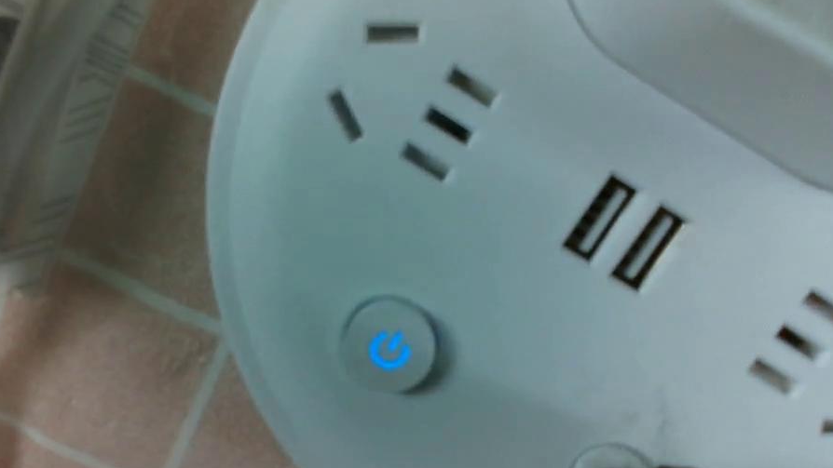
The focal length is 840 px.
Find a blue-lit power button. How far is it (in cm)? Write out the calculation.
Location: (387, 348)
Endpoints: (388, 298), (388, 392)
Size in pixels = 392 - 298 = 94 px
Physical size ~ 1.5 cm
Distance = focal length * physical size / size in pixels = 840 * 1.5 / 94 = 13.4 cm
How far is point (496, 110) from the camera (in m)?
0.127
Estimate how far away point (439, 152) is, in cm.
13.0
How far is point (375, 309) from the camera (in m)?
0.135
